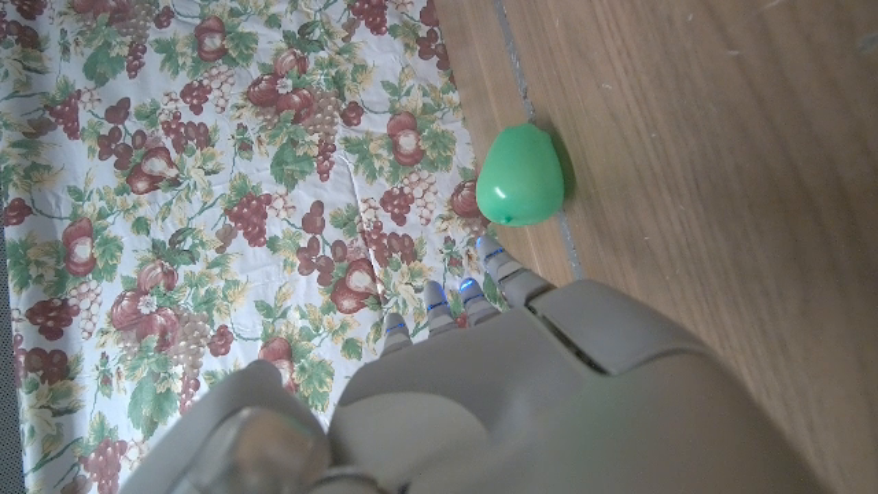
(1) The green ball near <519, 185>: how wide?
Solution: 6 centimetres.
